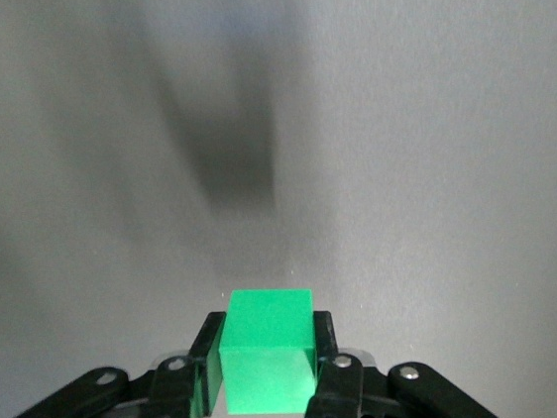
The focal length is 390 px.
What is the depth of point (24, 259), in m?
0.226
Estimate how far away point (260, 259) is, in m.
0.227
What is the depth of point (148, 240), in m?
0.220
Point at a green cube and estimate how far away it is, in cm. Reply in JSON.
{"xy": [269, 353], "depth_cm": 13.7}
